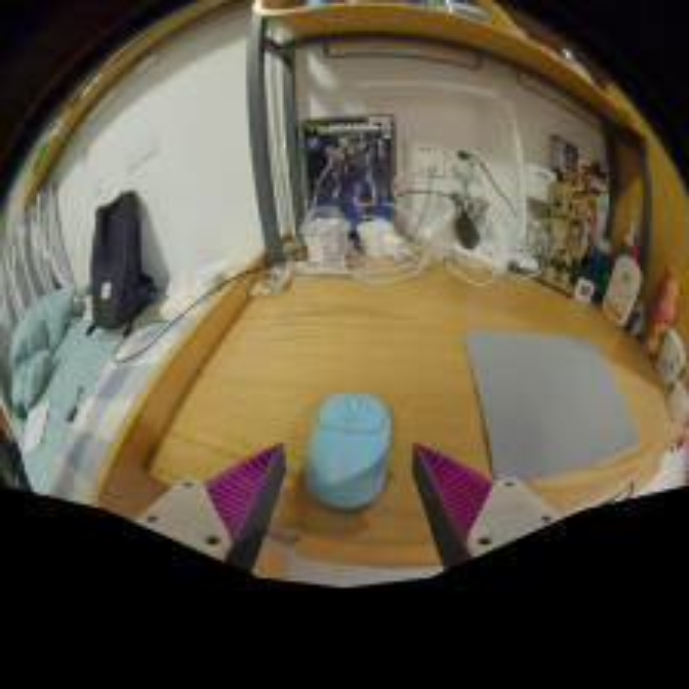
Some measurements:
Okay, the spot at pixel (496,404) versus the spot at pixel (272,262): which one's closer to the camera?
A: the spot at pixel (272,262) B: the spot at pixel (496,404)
B
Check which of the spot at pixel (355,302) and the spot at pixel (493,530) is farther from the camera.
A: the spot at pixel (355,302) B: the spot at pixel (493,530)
A
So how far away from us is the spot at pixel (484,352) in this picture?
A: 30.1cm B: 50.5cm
A
